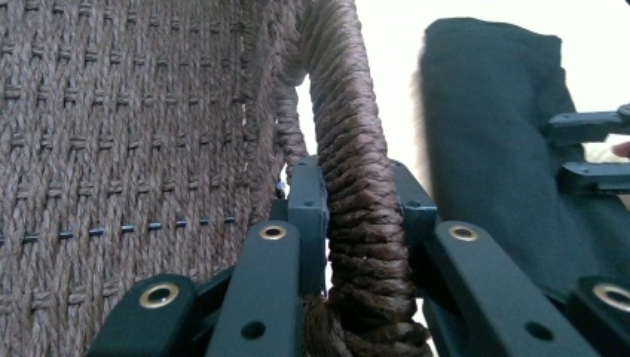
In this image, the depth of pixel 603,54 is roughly 34.6 cm.
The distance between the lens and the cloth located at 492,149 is 21.7 cm.
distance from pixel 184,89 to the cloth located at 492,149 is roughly 20.2 cm
